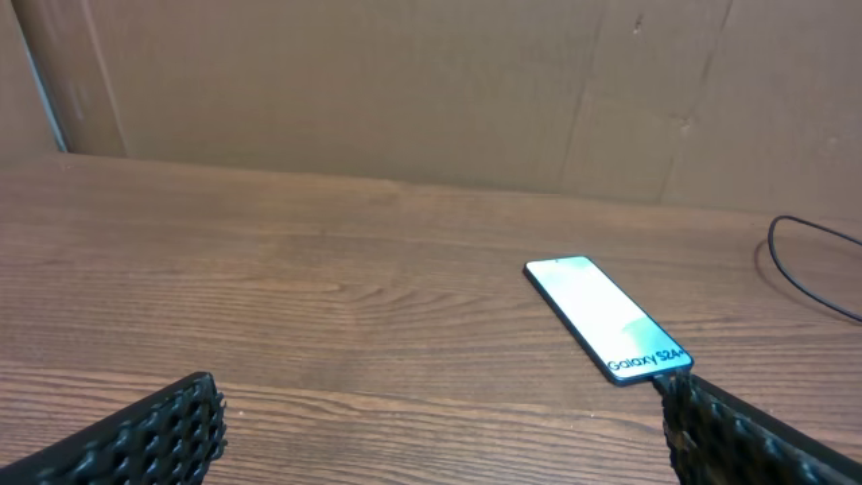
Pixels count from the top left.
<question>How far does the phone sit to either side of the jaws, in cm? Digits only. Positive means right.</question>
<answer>15.8</answer>
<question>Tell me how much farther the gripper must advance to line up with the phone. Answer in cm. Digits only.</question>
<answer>20.6</answer>
